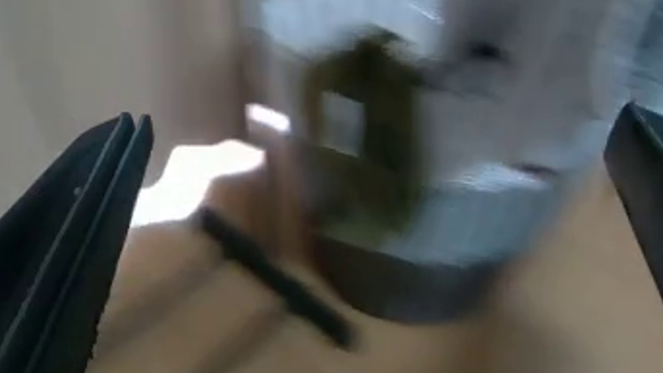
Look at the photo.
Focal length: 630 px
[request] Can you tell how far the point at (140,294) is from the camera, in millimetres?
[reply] 1060
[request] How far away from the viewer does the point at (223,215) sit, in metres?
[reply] 1.174
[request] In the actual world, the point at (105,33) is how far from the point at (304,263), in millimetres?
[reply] 488
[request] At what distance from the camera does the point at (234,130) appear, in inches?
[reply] 49.6
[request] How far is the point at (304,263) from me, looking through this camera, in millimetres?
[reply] 1098
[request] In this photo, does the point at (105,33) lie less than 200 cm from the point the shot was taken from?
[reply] yes
